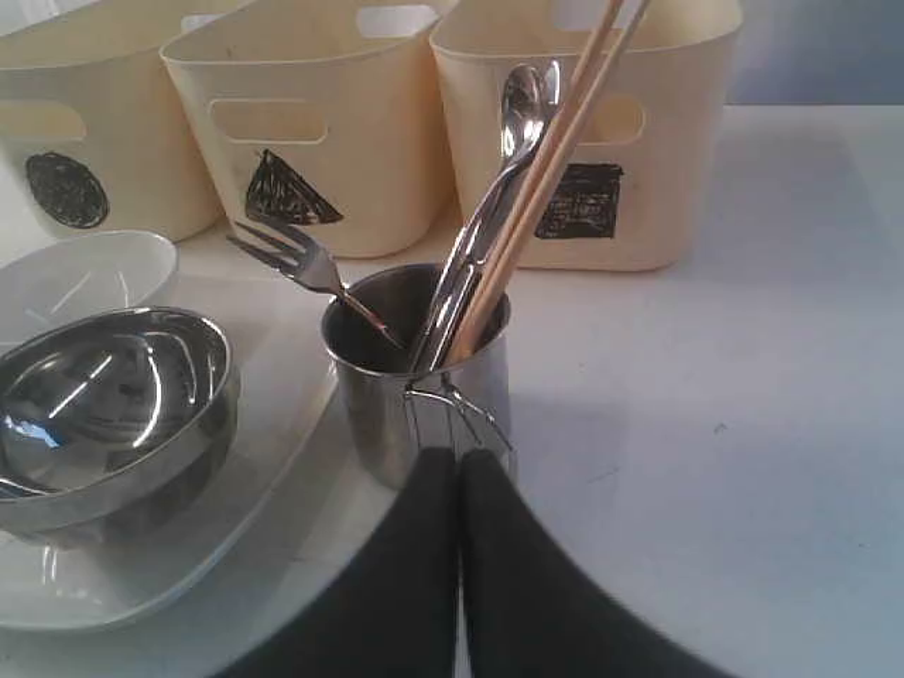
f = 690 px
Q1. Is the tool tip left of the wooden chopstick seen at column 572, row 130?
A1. yes

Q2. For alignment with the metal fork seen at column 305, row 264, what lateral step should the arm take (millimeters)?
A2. 54 mm left

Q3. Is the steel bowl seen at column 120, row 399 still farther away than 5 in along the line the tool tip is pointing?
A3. yes

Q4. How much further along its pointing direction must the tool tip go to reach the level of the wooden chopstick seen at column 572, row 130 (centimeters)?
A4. 19.1 cm

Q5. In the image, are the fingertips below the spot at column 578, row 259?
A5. yes

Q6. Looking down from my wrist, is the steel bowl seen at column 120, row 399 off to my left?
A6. yes

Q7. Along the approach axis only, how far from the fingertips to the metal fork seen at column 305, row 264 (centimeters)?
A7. 15.0 cm

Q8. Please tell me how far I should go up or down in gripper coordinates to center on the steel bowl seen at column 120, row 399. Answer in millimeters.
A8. 70 mm down

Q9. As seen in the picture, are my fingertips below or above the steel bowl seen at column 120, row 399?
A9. below

